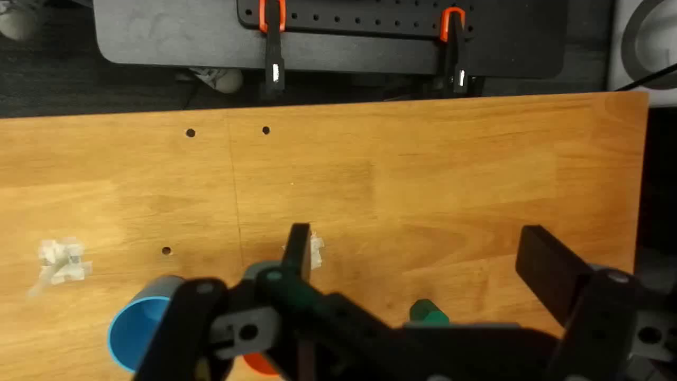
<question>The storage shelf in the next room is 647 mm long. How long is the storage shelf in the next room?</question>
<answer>The storage shelf in the next room is 647 mm long.</answer>
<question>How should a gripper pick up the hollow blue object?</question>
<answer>Grip its sides gently without squeezing hard.</answer>
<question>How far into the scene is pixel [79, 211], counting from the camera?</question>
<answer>roughly 40.7 centimeters</answer>
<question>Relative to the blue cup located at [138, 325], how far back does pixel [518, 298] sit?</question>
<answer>roughly 14.9 centimeters</answer>
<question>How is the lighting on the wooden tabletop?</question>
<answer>The tabletop is lit well enough to show its wood grain clearly.</answer>
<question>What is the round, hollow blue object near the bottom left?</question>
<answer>It looks like a blue cup lying on its side.</answer>
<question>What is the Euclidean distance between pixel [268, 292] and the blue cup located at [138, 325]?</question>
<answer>roughly 37.8 centimeters</answer>
